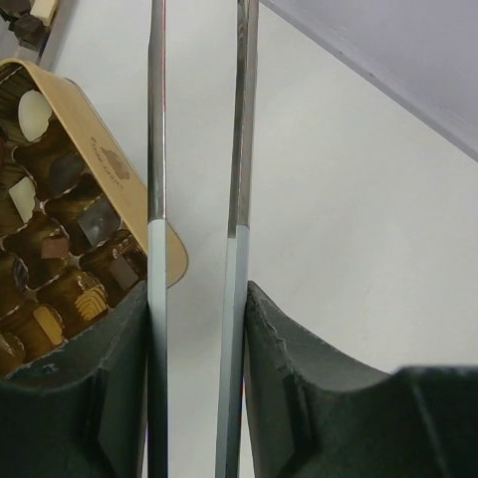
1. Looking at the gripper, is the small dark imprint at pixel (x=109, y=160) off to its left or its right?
Left.
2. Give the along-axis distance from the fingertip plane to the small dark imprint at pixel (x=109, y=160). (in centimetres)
14.1 cm.
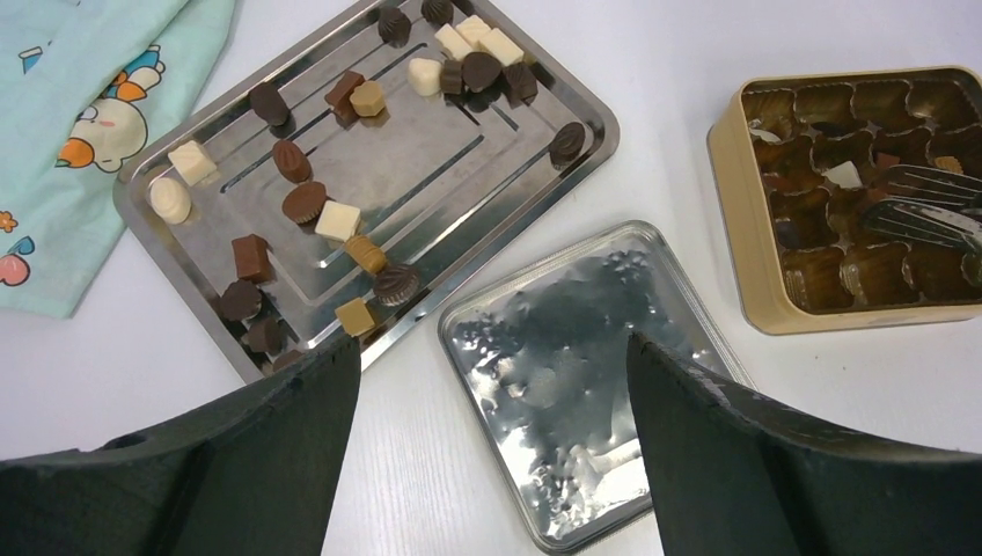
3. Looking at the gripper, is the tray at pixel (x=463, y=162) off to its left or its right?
Left.
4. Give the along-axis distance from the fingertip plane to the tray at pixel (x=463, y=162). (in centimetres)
25.2 cm.
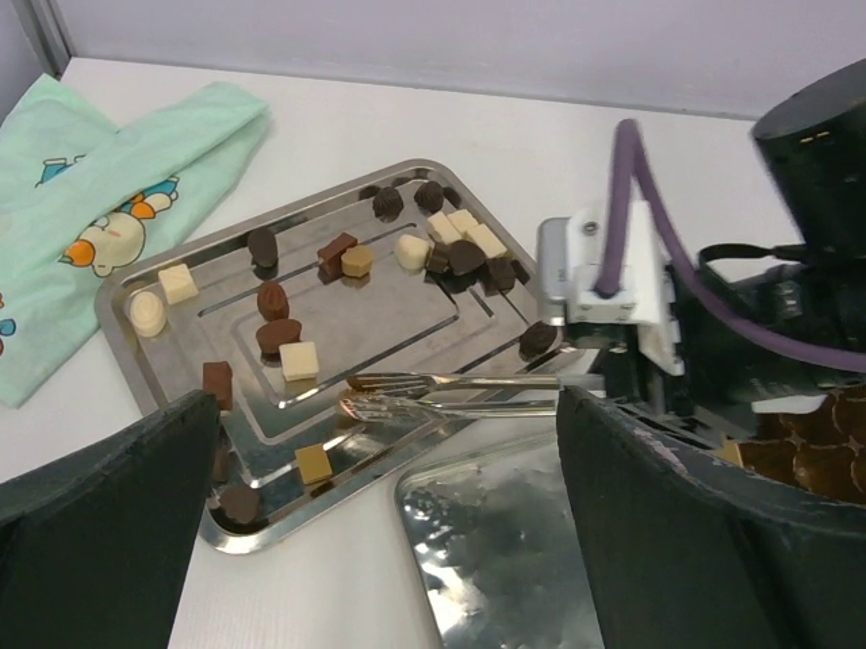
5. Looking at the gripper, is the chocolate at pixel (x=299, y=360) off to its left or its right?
Left.
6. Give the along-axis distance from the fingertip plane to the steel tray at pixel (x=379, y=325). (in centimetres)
23.0 cm.
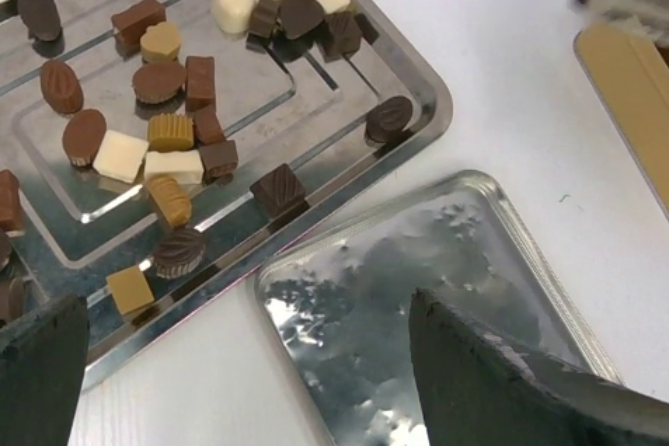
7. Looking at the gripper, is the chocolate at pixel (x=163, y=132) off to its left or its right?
Left.
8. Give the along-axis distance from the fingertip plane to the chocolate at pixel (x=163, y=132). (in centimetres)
20.0 cm.
